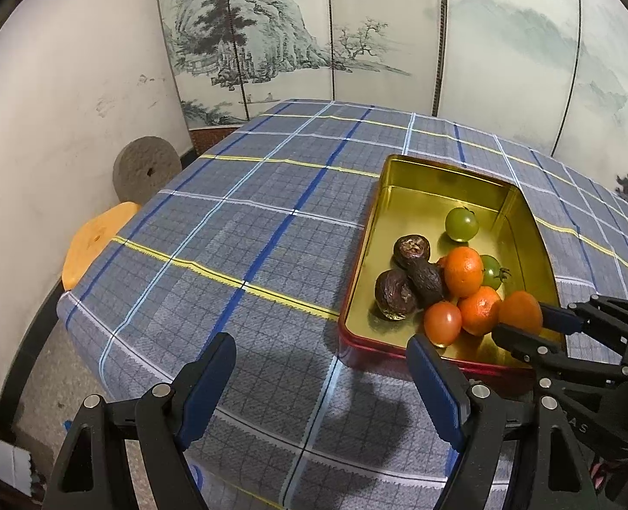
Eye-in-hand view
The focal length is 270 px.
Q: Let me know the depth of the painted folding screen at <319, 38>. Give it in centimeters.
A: 85.5 centimeters
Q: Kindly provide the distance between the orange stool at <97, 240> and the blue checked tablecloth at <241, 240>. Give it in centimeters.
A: 60.4 centimeters
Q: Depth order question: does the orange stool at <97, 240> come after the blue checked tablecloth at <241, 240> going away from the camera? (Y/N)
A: Y
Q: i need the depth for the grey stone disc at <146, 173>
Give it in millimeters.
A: 1253 millimeters
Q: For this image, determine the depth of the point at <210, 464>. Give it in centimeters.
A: 13.1 centimeters
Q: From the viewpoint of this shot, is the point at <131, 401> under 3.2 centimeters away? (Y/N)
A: N
